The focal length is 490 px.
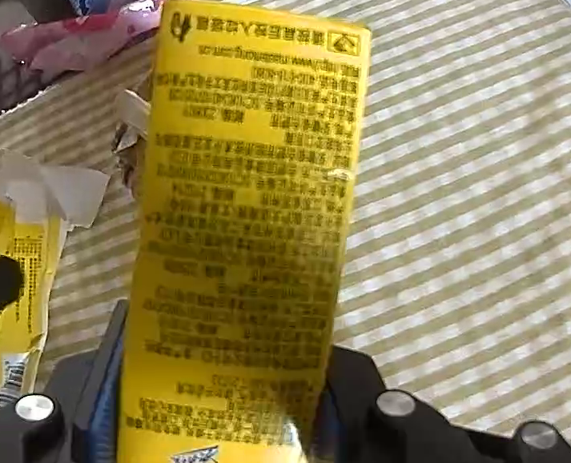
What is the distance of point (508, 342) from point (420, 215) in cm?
6.6

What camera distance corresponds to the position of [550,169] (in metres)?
0.20

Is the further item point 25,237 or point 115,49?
point 115,49

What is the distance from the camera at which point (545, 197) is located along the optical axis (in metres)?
0.19

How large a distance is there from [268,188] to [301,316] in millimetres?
24

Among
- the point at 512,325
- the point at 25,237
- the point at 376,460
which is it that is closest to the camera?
the point at 376,460

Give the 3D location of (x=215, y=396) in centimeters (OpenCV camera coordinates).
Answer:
(-1.3, 3.2, 9.0)

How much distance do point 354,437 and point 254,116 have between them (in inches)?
2.31

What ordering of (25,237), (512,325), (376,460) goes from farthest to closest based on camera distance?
(25,237) → (512,325) → (376,460)

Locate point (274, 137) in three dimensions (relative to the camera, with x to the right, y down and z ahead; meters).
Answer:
(-0.002, -0.016, 0.084)

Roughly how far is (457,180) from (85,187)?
18.4 cm

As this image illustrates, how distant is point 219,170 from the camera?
0.08 metres

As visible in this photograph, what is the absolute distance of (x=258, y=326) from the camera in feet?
0.29

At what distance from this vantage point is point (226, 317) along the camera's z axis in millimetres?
88

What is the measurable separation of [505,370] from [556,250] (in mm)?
54

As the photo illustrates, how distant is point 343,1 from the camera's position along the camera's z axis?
246 mm

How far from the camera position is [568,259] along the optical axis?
185 millimetres

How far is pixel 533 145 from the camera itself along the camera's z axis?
0.662ft

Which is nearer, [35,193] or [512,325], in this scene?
[512,325]

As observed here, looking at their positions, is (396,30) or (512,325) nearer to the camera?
(512,325)

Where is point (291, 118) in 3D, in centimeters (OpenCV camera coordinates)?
(0.1, -1.9, 8.4)

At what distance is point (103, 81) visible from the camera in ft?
0.86
